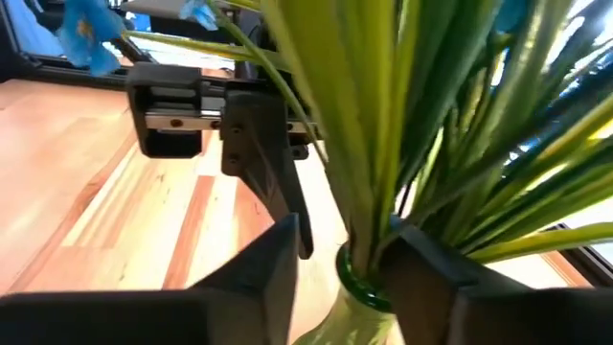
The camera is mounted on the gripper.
Operator: Figure out the three-component gripper-frame offset to the green vase at pixel <356, 324>. In m, please.
Robot: Right 0.005 meters; down 0.034 meters; back 0.011 meters
